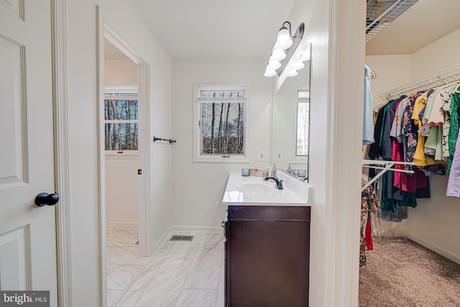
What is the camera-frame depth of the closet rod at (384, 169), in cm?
132.0
